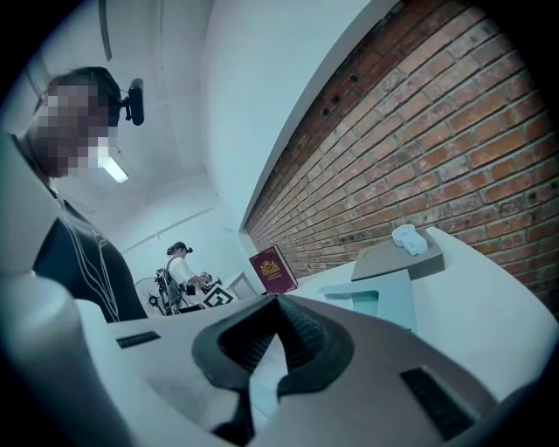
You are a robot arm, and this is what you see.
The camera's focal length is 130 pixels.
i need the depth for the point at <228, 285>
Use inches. About 59.1 inches from the camera.
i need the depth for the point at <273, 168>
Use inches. About 37.7 inches from the camera.
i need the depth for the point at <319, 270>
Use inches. About 40.5 inches from the camera.
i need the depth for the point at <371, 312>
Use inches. About 8.8 inches from the camera.
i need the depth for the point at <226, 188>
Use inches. About 68.8 inches from the camera.
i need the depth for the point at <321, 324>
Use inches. About 2.4 inches from the camera.
